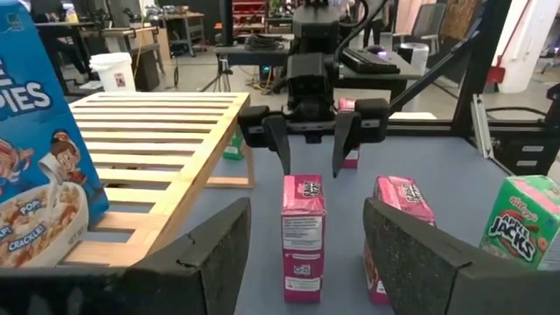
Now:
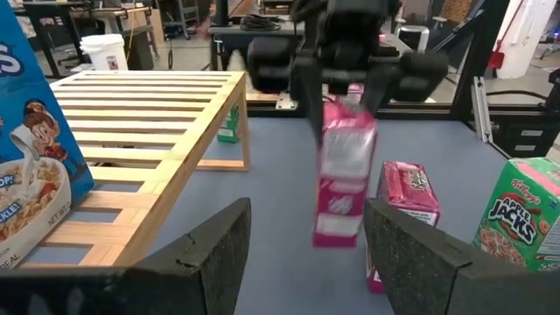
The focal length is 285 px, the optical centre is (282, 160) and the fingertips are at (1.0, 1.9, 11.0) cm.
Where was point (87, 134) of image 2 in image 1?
[100, 156]
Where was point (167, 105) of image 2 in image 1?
[176, 127]
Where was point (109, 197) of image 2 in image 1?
[123, 218]
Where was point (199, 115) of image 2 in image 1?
[206, 136]
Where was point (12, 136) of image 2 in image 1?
[40, 164]
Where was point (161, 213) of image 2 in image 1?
[171, 232]
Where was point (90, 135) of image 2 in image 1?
[103, 157]
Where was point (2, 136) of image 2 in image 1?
[31, 163]
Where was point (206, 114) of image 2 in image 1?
[213, 135]
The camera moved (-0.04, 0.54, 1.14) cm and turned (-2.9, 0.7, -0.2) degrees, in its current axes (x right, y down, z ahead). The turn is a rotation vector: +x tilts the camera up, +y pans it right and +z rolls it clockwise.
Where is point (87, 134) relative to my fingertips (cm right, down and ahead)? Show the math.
In image 1: (100, 156)
Lens distortion: small
Corrected for the turn = (100, 156) rotated by (2.9, -0.7, 0.2) degrees = (95, 141)
Shift in x = 95 − 87 = 8 px, too small to triangulate
Estimated depth ≈ 24.8 cm
Right of the camera ≈ -17.2 cm
Down from the camera ≈ -2.3 cm
Offset = (right, down, depth) − fingertips = (-17.2, -2.3, 24.8) − (1.0, 1.9, 11.0) = (-18.2, -4.2, 13.8) cm
Would the fingertips close on that exact spot? no
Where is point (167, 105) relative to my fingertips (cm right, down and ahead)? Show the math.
In image 1: (176, 127)
Lens distortion: small
Corrected for the turn = (176, 127) rotated by (2.9, -0.7, 0.2) degrees = (171, 112)
Shift in y = 112 − 105 = 7 px, too small to triangulate
Estimated depth ≈ 30.7 cm
Right of the camera = (x − centre x) × depth / focal length = (167 − 282) × 30.7 / 285 = -12.4 cm
Down from the camera = (y − centre y) × depth / focal length = (105 − 160) × 30.7 / 285 = -5.9 cm
Offset = (right, down, depth) − fingertips = (-12.4, -5.9, 30.7) − (1.0, 1.9, 11.0) = (-13.4, -7.8, 19.7) cm
Would the fingertips close on that exact spot? no
